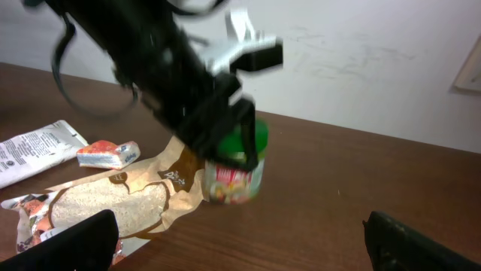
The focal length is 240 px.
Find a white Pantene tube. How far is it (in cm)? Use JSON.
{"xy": [39, 149], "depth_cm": 34.5}
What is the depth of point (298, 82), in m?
0.586
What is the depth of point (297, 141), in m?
0.518
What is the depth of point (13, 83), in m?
0.608
